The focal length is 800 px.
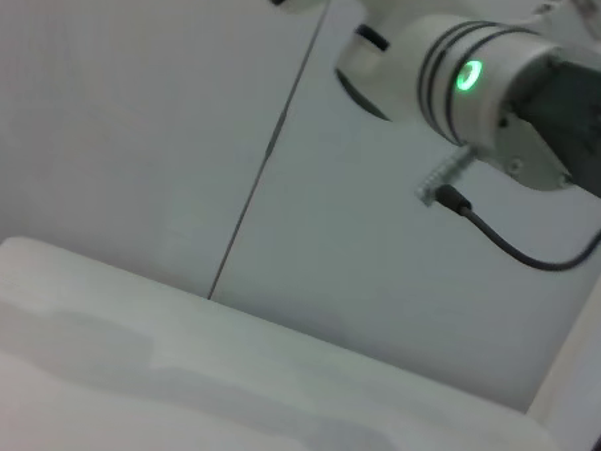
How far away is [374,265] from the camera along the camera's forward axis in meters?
0.742

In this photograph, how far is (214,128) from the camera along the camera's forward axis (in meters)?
0.691

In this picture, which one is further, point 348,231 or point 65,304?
point 348,231

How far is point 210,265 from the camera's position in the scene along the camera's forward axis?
0.723m

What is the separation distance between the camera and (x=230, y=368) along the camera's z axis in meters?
0.593

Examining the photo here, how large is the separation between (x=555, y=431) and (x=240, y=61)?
44.3cm

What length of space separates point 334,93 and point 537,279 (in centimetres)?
27.1

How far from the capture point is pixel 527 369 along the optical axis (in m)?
0.791

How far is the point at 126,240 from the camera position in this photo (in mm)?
711

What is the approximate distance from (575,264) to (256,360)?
332 mm

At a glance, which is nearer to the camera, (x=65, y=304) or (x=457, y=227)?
(x=65, y=304)

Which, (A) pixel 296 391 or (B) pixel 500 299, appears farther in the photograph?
(B) pixel 500 299

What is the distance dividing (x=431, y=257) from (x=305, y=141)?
0.164m

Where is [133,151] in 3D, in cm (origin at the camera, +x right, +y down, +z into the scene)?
(-14.2, -6.2, 69.1)

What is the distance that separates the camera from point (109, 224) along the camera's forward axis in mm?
705

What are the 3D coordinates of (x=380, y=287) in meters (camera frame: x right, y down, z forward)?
(0.075, 0.058, 0.749)

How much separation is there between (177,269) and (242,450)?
0.263 meters

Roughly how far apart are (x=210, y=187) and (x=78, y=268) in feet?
0.426

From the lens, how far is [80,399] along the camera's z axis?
470 mm

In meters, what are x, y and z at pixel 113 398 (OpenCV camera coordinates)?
(-0.112, 0.104, 0.485)

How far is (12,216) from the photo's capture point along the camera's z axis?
2.277ft
